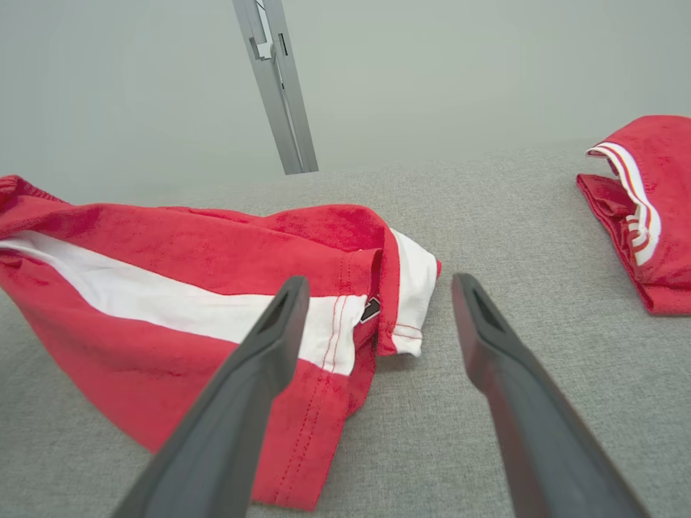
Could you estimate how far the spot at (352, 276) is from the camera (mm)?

roughly 210 mm

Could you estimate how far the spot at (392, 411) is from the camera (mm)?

roughly 190 mm

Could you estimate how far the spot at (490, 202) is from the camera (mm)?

roughly 325 mm

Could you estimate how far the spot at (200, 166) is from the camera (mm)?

roughly 790 mm

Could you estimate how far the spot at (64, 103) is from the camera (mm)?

roughly 727 mm

